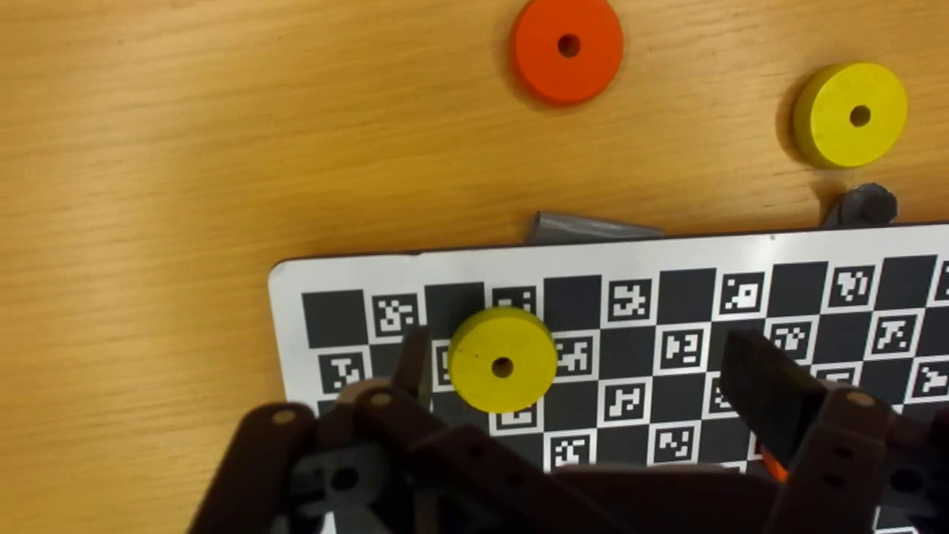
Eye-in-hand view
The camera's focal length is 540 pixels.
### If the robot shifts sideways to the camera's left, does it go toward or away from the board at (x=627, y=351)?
Away from

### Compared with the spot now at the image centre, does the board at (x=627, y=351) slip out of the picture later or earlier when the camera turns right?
Later

